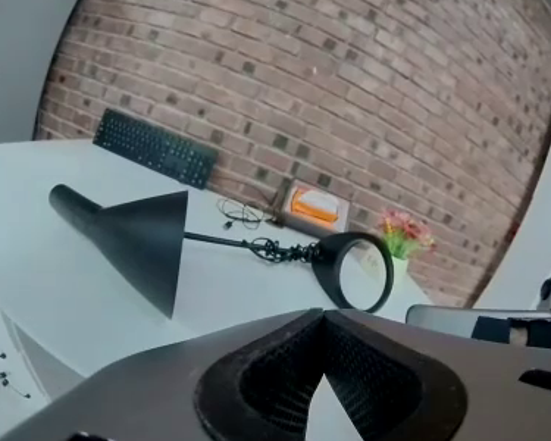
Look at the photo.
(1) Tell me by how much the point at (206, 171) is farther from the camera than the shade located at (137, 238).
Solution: 44.9cm.
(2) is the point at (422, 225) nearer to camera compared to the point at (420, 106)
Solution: Yes.
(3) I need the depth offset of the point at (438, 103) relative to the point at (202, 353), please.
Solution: 50.3cm.
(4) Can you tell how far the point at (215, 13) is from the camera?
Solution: 53.2cm.
